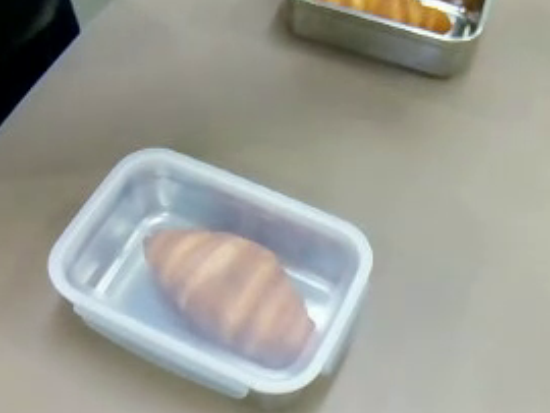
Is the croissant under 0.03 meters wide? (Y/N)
N
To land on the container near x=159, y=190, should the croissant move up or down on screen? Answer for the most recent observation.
up
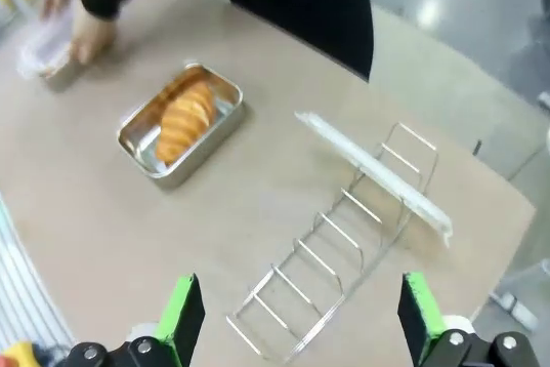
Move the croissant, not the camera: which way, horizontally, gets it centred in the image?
right
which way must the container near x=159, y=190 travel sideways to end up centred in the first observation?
right
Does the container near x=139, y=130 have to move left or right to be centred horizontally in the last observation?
right
